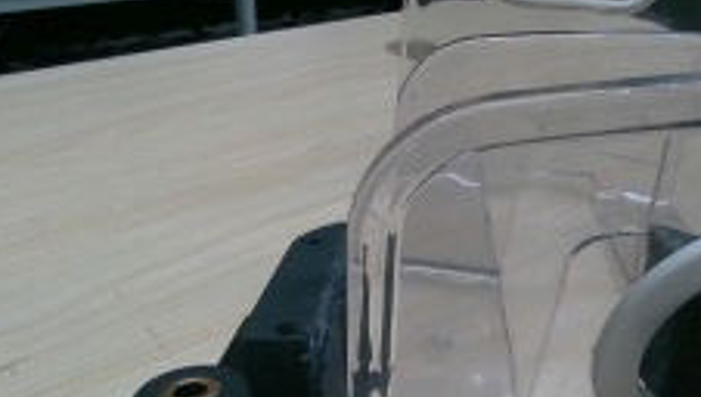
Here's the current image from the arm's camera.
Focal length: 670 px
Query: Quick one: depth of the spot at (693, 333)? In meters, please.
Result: 0.077
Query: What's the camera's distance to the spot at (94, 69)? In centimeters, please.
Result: 45.8
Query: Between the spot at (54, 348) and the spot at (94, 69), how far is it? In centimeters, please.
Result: 26.5
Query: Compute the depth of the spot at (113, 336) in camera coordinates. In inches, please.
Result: 9.6
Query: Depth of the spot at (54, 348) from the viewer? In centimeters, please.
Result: 23.8
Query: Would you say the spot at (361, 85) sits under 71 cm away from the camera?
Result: yep
